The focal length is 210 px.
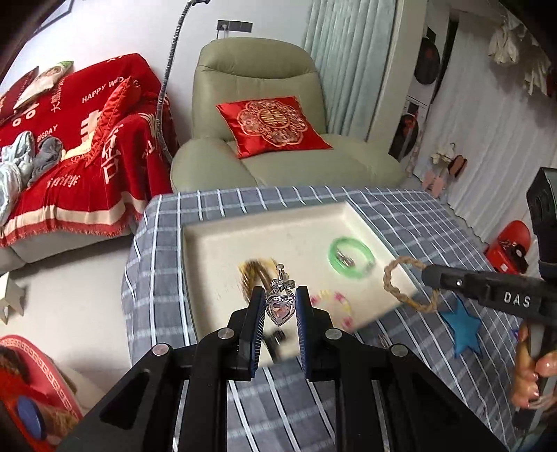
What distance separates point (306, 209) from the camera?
0.36 m

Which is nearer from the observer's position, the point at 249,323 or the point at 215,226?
the point at 249,323

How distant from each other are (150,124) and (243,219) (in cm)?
65.0

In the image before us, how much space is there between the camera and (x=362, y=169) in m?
0.80

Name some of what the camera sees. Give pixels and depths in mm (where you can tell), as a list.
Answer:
- cream-lined jewelry tray [209,250]: 298 mm
- silver heart pendant [280,310]: 126 mm
- green armchair [271,139]: 797 mm
- pink-and-yellow bead bracelet [334,305]

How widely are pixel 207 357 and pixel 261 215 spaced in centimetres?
28.2

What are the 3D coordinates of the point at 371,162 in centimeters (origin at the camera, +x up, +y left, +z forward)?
(33.0, -40.0, 84.6)

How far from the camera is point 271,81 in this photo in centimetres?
96.2

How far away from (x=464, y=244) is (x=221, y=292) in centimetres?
58.2

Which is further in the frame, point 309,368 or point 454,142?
point 454,142

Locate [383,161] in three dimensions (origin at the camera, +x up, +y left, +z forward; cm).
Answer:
(34.7, -46.8, 85.7)

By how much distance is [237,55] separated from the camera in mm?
819

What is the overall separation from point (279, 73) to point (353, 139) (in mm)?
576

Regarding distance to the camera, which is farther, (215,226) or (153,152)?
(153,152)

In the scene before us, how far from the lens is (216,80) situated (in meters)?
0.85

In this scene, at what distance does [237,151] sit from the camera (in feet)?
2.71

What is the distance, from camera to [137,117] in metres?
0.58

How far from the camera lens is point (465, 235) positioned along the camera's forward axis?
44.9cm
